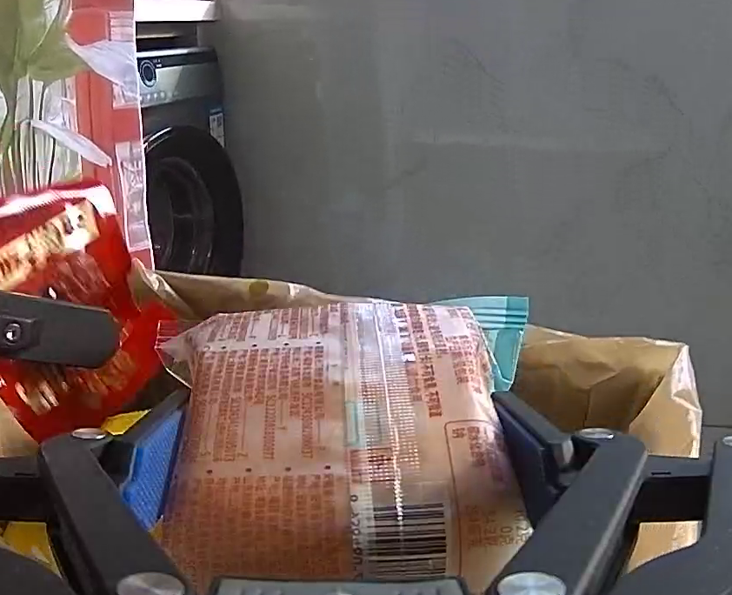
Prompt: Distance of the big orange bread pack near <344, 435> relative to the spot at <114, 544>?
Response: 58 millimeters

Prompt: distance the spot at <642, 381> and the spot at <59, 491>
Response: 215 millimeters

Prompt: What's the z-distance of the big orange bread pack near <344, 435> from the camera?
Response: 116 millimeters

Prompt: Depth of the spot at <340, 145> from the viewer?
Response: 1430 millimeters

Prompt: The spot at <59, 491> and the spot at <525, 197>: how much farther off is the second one?
Response: 1273 millimeters

Prompt: Find the depth of the spot at <242, 52>.
Response: 1421 millimeters

